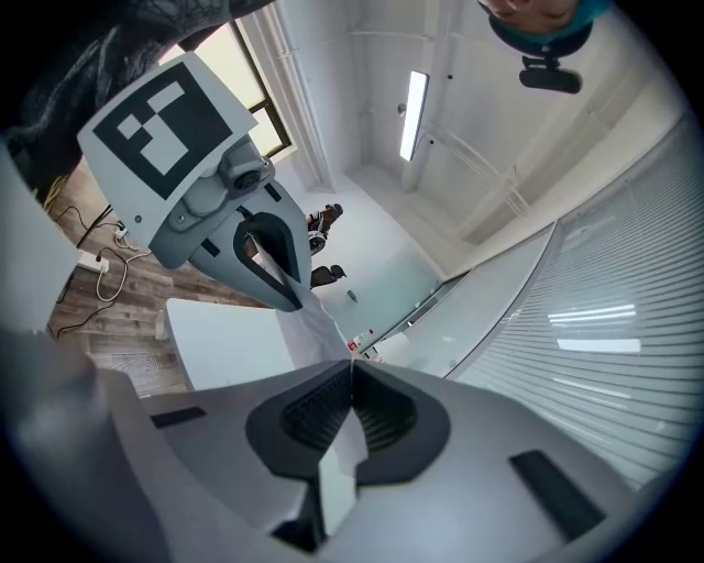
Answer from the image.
Q1. distance camera the point at (344, 251)
In cm, please. Number only.
A1. 246

Q2. distance from camera to the point at (404, 317)? In cm, please. Number only.
A2. 218

Q3. Between the point at (408, 188) and the point at (366, 304), which is further from where the shot was taken?
A3. point at (408, 188)

Q4. Find the distance between the point at (326, 145) and the point at (218, 293). In cm, please. Number only.
A4. 254

